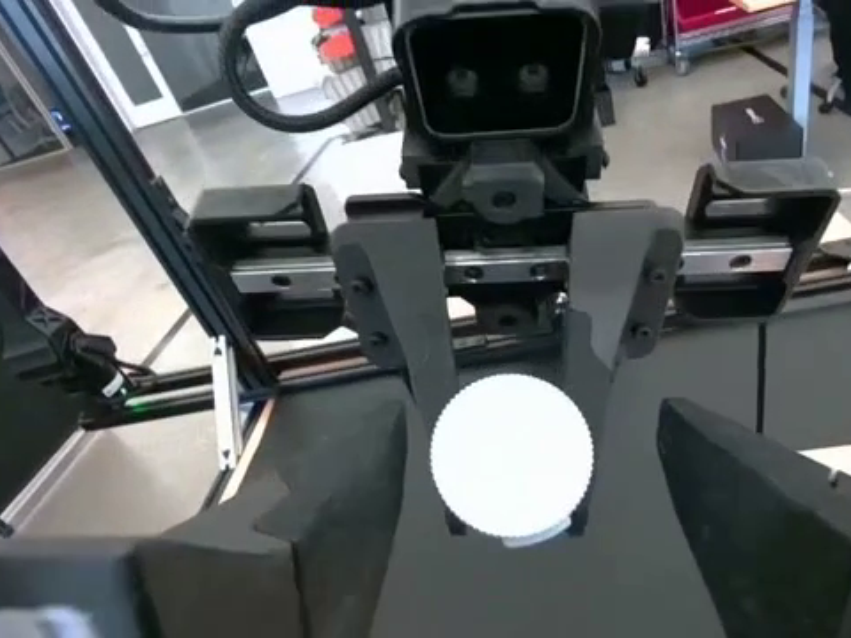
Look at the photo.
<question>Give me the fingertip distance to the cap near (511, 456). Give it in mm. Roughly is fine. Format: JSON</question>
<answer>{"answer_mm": 13}</answer>
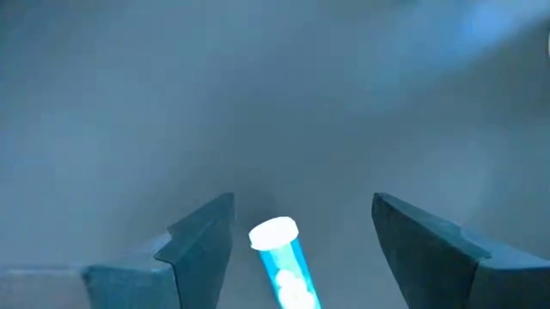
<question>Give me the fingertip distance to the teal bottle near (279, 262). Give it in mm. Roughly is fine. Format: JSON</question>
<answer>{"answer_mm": 52}</answer>
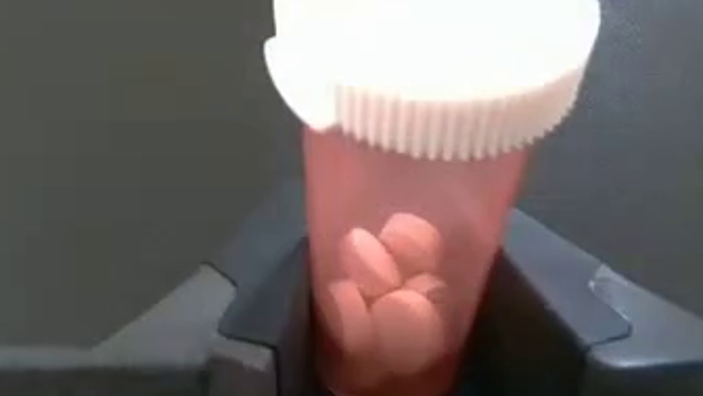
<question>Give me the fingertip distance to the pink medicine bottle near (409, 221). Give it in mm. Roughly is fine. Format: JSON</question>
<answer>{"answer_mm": 50}</answer>
